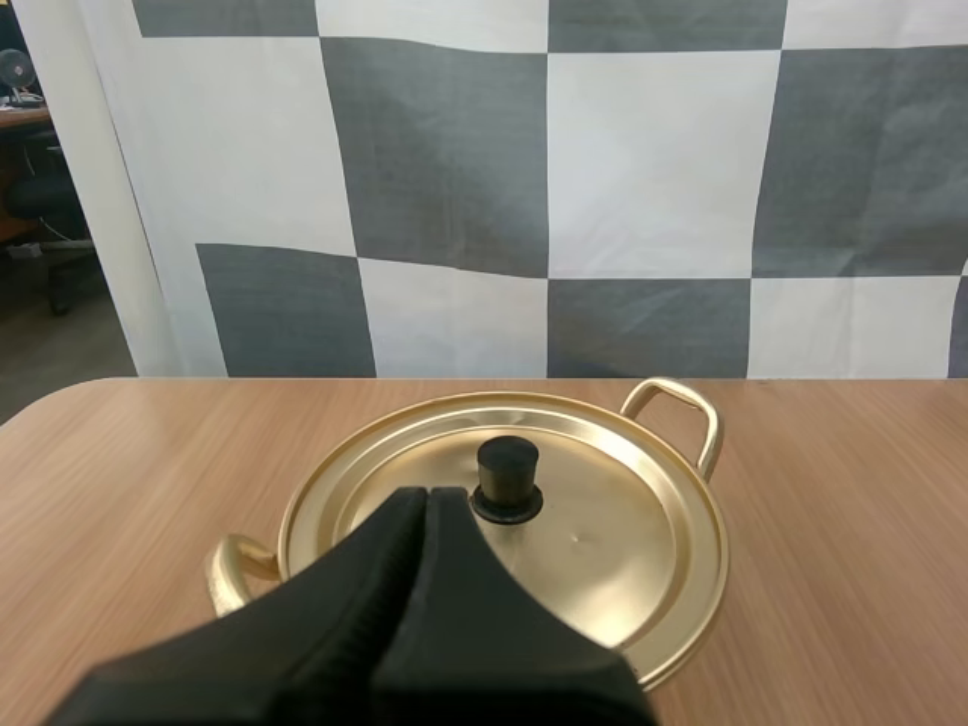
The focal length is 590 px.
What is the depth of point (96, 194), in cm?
47.4
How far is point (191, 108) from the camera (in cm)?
44.7
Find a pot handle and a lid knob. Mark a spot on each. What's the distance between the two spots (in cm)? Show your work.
Pot handle: at (239, 555), depth ~ 19.1 cm
Lid knob: at (505, 498), depth ~ 22.1 cm
Gap across the image ~ 8.8 cm
Depth gap = 22.1 - 19.1 = 3.0 cm
Straight-line distance = sqrt(gap across the image**2 + depth gap**2) = sqrt(8.8**2 + 3.0**2) = 9.3 cm
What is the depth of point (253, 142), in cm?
44.9
